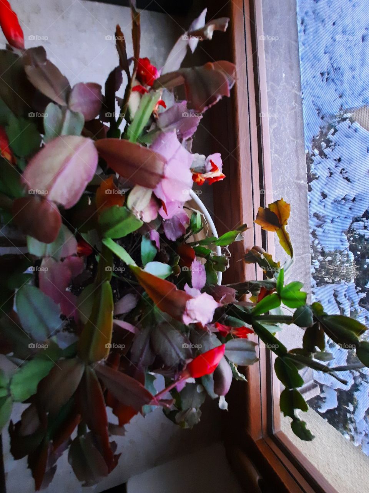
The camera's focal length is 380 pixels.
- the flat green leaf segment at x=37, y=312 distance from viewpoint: 0.249 m
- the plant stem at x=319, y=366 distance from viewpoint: 0.281 m
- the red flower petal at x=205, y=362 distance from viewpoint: 0.255 m
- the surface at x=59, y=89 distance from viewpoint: 0.244 m
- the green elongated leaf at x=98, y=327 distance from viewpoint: 0.232 m
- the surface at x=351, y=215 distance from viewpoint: 0.368 m
